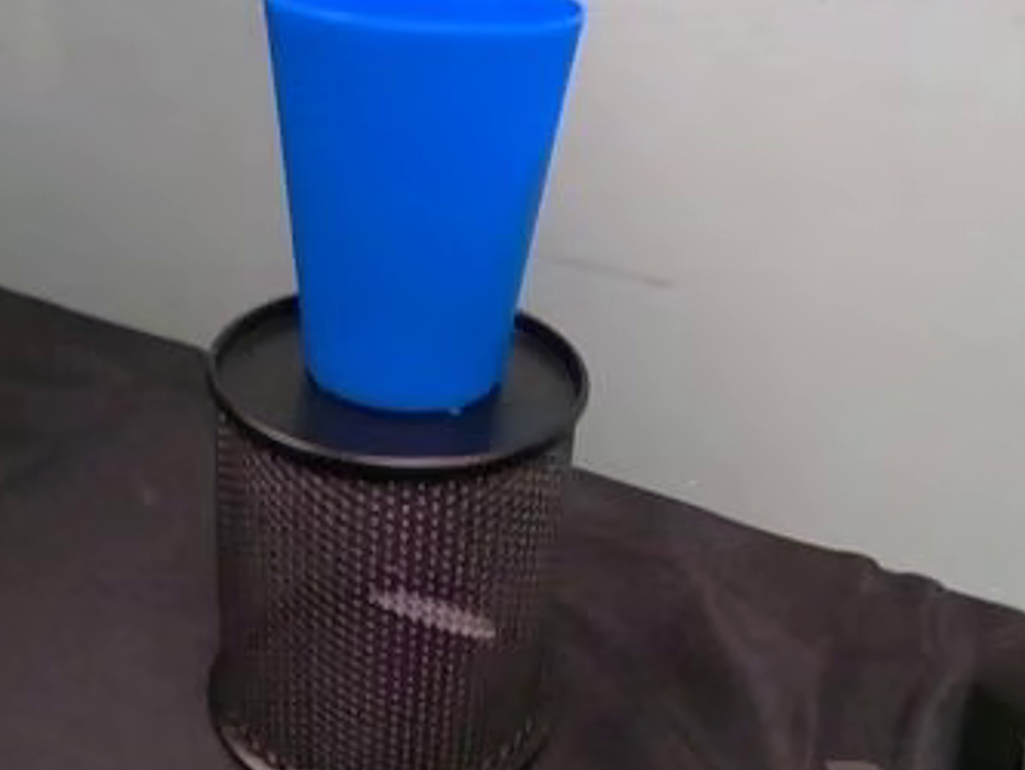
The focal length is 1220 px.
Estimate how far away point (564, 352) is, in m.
0.28
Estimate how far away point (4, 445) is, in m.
0.40
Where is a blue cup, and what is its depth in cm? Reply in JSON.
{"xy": [417, 81], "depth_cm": 21.1}
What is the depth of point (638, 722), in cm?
31.3
